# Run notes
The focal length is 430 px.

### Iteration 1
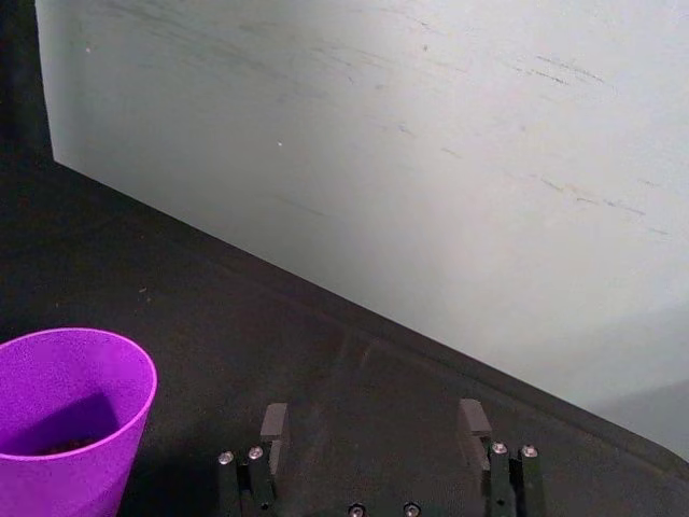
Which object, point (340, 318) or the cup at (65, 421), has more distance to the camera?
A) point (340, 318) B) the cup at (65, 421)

A) point (340, 318)

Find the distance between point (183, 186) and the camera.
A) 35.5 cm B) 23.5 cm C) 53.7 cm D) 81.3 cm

D) 81.3 cm


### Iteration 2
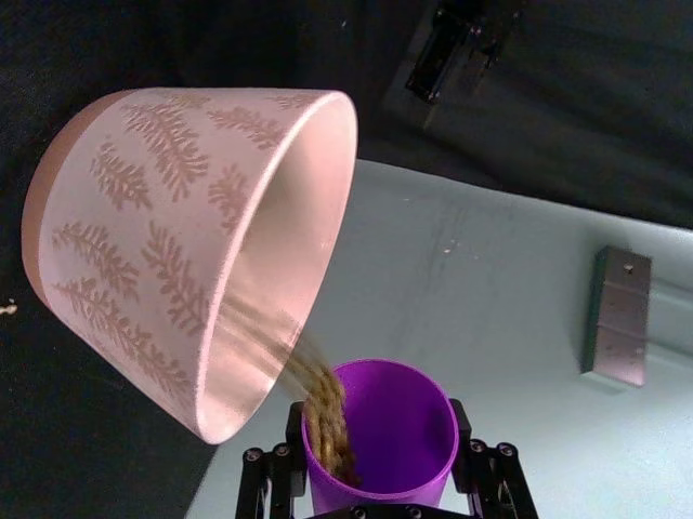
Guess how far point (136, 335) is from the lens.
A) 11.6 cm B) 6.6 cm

A) 11.6 cm

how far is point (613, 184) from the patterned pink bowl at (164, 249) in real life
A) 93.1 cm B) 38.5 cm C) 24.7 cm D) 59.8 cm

A) 93.1 cm

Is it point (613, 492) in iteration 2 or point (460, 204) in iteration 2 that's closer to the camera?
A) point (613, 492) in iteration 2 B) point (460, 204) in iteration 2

A) point (613, 492) in iteration 2

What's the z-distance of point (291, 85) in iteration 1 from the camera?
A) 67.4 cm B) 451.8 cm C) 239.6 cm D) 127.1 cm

A) 67.4 cm

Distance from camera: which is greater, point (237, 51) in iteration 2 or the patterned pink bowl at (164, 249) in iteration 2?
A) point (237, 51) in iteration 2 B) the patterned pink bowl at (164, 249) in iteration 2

A) point (237, 51) in iteration 2

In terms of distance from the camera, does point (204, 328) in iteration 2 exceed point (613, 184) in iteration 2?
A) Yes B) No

B) No

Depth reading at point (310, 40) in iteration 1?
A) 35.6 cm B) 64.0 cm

B) 64.0 cm

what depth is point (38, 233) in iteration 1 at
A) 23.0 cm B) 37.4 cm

B) 37.4 cm

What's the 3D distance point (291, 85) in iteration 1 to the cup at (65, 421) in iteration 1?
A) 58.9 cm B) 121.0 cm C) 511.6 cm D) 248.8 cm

A) 58.9 cm

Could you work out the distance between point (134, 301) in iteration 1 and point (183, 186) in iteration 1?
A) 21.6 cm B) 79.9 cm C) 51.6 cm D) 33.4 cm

C) 51.6 cm

